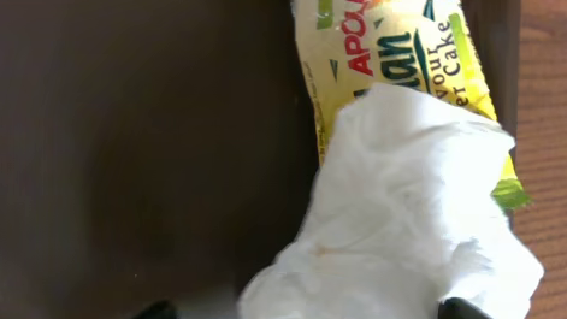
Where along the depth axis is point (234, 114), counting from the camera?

About 0.12 m from the camera.

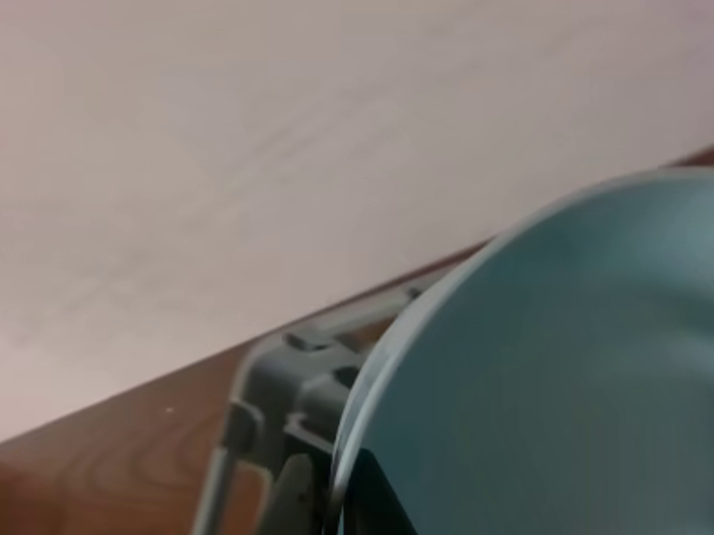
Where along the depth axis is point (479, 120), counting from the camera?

About 0.34 m from the camera.

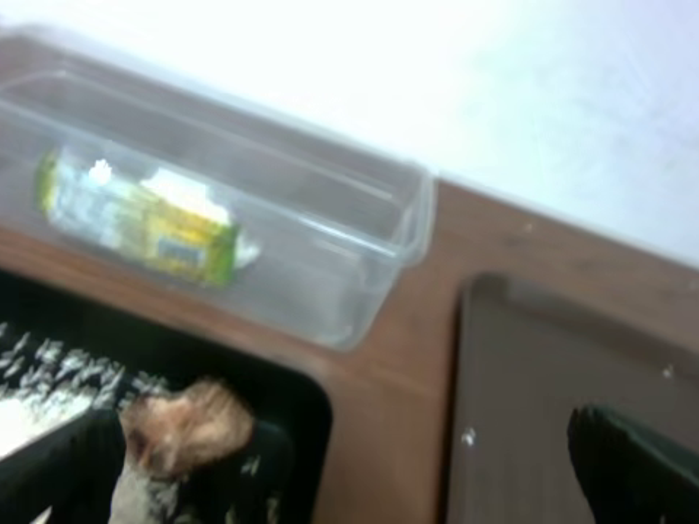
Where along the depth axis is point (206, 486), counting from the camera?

About 0.23 m from the camera.

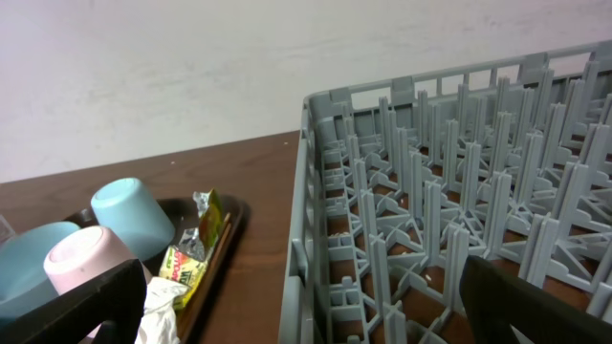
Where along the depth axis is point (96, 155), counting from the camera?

About 0.66 m from the camera.

